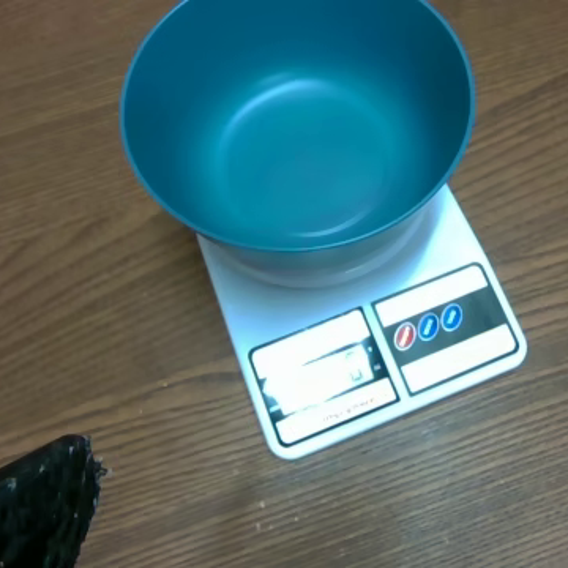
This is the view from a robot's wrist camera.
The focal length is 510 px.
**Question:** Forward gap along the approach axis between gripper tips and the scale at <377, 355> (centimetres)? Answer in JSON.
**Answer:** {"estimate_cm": 16.5}

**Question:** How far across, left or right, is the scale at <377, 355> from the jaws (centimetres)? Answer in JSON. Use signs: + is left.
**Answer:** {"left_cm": -1.7}

